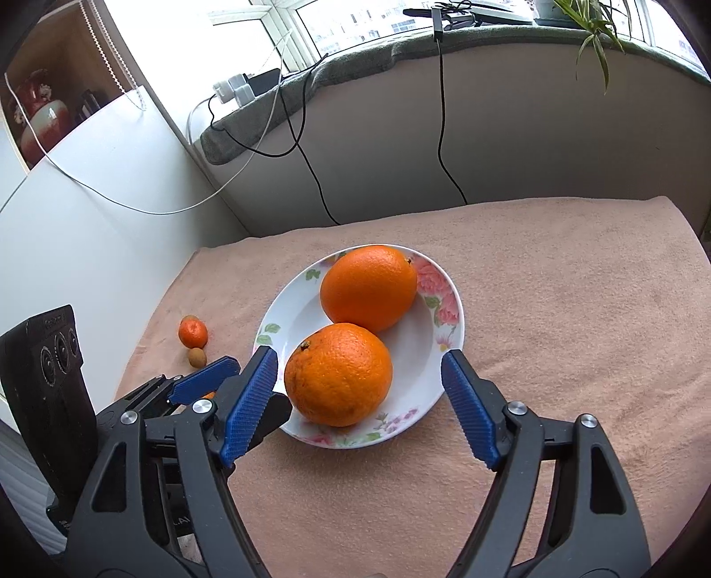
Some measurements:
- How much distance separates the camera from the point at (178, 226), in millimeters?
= 471
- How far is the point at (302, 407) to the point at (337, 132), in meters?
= 0.385
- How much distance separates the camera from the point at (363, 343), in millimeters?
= 162
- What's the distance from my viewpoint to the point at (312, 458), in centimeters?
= 17.5
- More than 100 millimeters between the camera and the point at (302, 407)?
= yes
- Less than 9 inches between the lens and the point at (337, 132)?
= no
